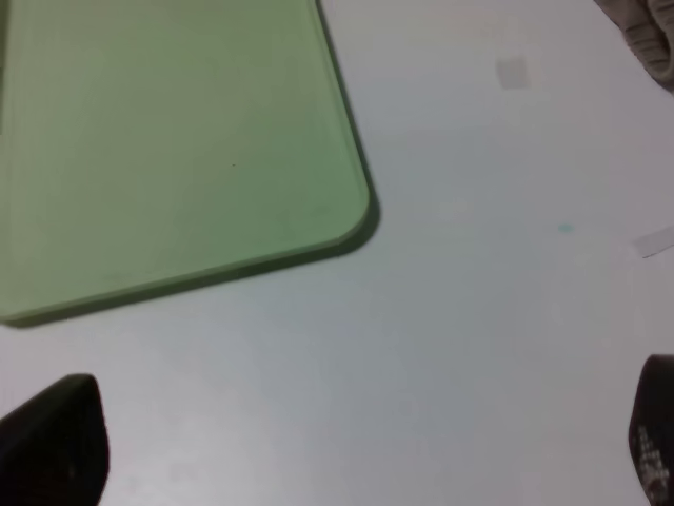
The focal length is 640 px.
Please tell me the depth of the surface at 176,466 as seen from the camera. Use cm. Return JSON. Answer: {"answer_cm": 34.6}
What depth does the camera see the surface at 162,98 at, in cm? Return JSON. Answer: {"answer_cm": 47.3}
How far away from the viewer does the surface at 194,38 sit, in cm? Return JSON. Answer: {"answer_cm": 50.1}
